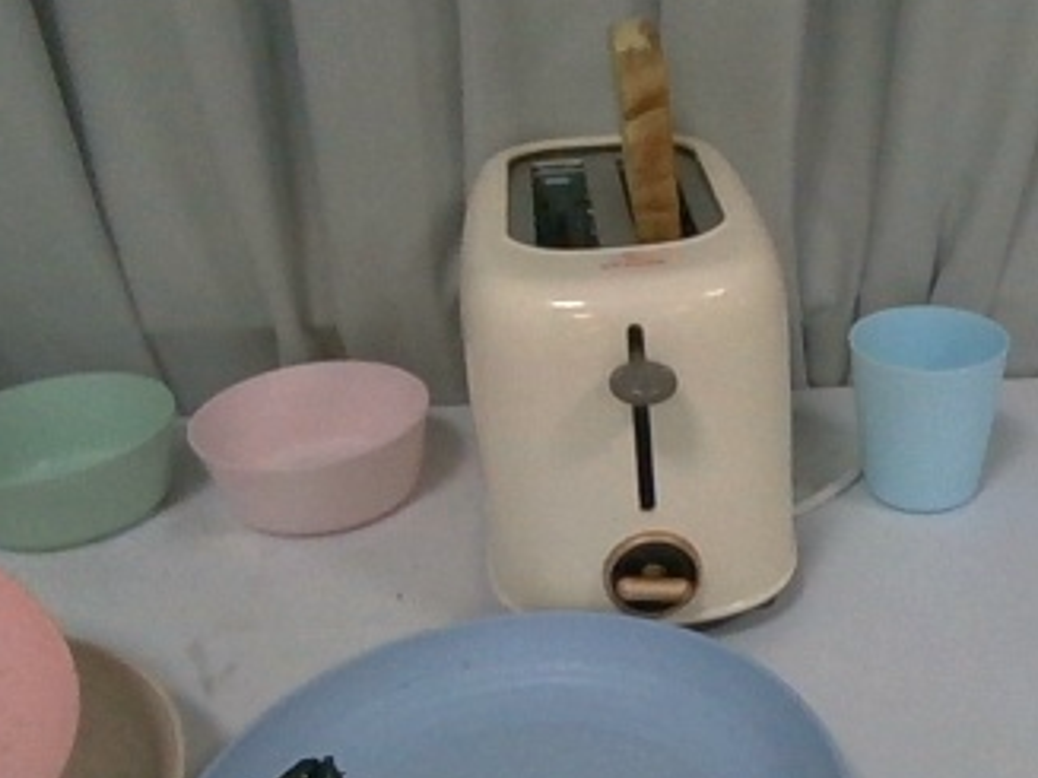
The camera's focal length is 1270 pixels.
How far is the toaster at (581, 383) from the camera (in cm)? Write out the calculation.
Physical size: about 12.7 cm
Edge pixels: (470, 387), (787, 376)
Apparent size = sqrt((787 - 470)^2 + (387 - 376)^2) = 317 px
Distance = focal length * physical size / apparent size = 1270 * 12.7 / 317 = 50.9 cm
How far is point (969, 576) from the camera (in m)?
0.59
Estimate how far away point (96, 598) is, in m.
0.59
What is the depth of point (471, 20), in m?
0.61
